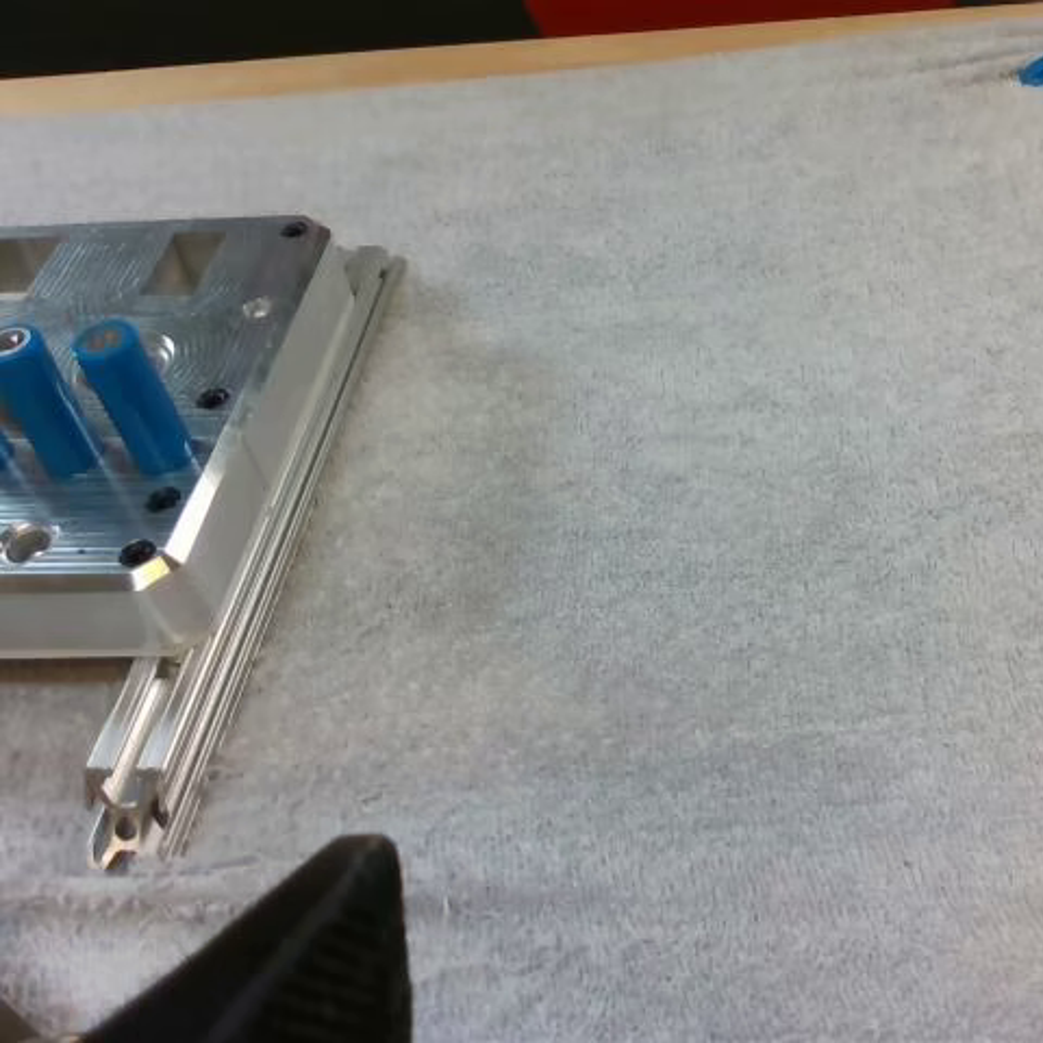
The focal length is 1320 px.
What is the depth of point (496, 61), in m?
0.693
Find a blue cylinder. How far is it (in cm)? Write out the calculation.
Location: (109, 348)
Endpoints: (95, 324), (170, 468)
Size in the image = √((170 − 95)² + (468 − 324)²) = 162 px
Physical size ≈ 4.9 cm
Depth = focal length × physical size ÷ size in the image = 1320 × 4.9 ÷ 162 = 39.9 cm
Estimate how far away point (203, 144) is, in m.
0.653
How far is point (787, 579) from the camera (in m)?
0.437
